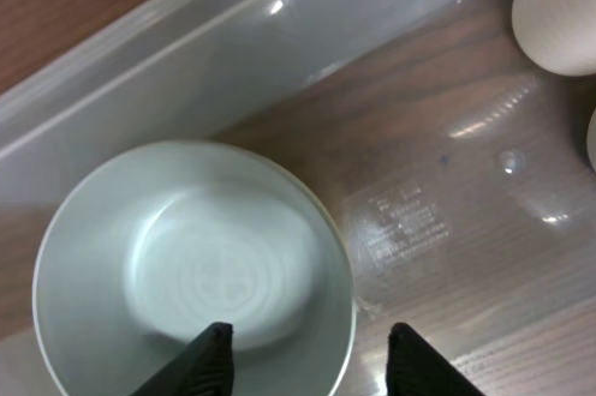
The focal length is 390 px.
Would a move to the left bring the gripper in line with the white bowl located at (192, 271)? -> yes
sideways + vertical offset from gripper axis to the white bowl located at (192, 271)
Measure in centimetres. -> left by 5.2 centimetres, down by 3.8 centimetres
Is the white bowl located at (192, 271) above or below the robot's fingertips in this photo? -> above
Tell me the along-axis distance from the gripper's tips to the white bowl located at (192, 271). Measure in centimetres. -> 8.2 centimetres
